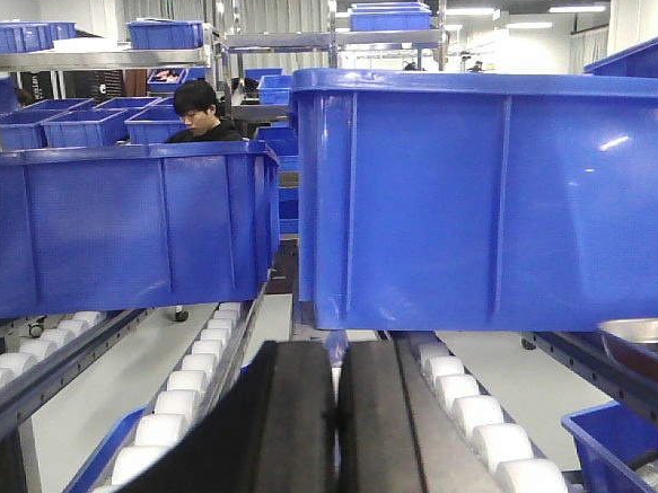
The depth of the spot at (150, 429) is 33 centimetres.
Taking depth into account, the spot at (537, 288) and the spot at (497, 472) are 15 centimetres apart.
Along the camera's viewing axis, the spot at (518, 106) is 36 centimetres out.
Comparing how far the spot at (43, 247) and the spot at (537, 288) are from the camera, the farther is the spot at (43, 247).
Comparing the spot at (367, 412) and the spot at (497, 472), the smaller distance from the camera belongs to the spot at (367, 412).
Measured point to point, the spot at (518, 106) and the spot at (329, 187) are 13 centimetres apart.
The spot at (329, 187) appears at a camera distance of 36 centimetres.
